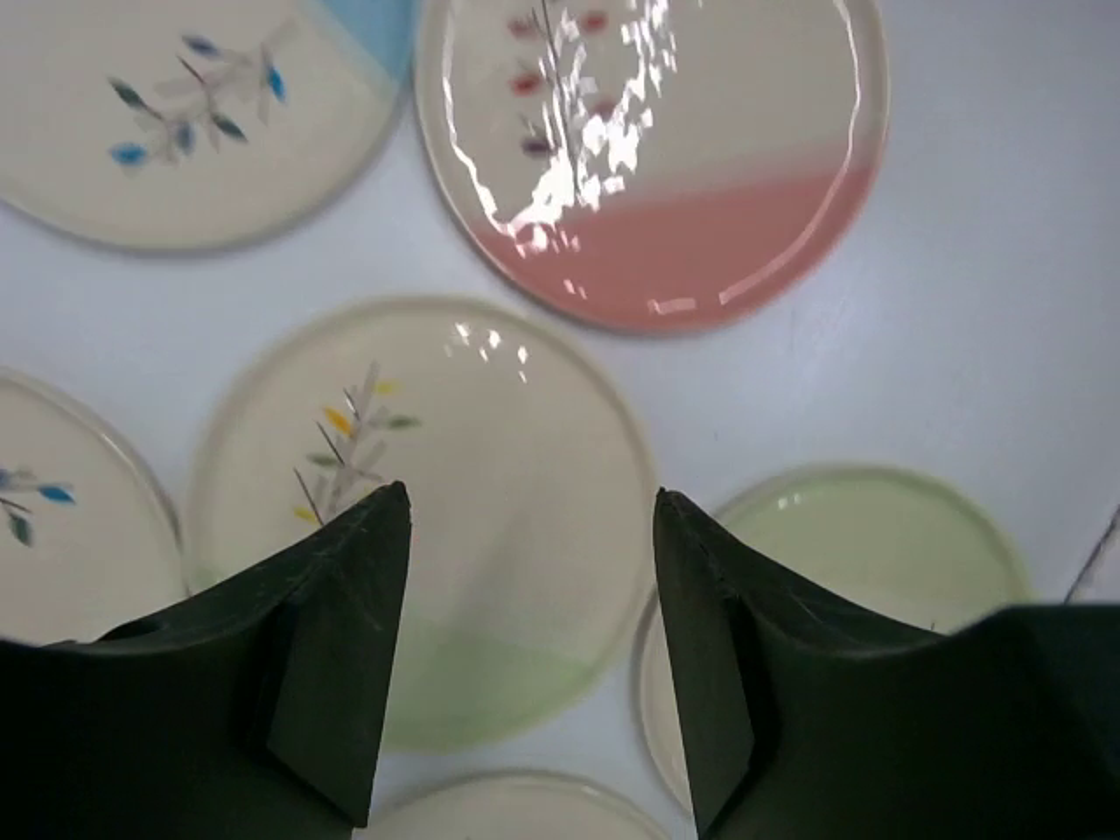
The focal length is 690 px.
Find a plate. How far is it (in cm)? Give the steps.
Position in the image: (651, 161)
Endpoints: (433, 166), (877, 166)
Span in pixels = 877 - 433 = 444 px
Real span ≈ 20.3 cm
Depth = focal length * real span / span in pixels = 690 * 20.3 / 444 = 31.5 cm
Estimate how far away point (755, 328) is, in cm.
32.1
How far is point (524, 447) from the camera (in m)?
0.313
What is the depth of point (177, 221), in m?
0.279
